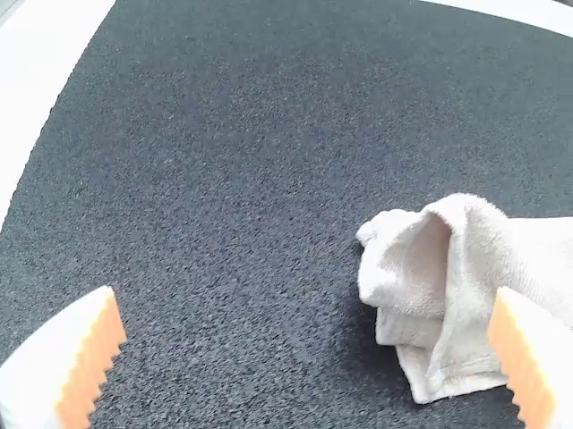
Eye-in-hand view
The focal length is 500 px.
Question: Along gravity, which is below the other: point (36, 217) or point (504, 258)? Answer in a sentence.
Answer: Of point (36, 217) and point (504, 258), point (36, 217) is lower.

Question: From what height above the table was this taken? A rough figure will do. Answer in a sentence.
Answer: The camera is 26 cm above the table.

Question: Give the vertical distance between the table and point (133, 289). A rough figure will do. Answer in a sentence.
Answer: Measured up from the table, point (133, 289) is at 0 cm.

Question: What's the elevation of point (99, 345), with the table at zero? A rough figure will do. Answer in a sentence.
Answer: Relative to the table, the height of point (99, 345) is 16 cm.

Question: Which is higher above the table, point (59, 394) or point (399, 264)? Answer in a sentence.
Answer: Of point (59, 394) and point (399, 264), point (59, 394) is higher.

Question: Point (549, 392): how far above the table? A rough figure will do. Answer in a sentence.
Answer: Measured up from the table, point (549, 392) is at 18 cm.

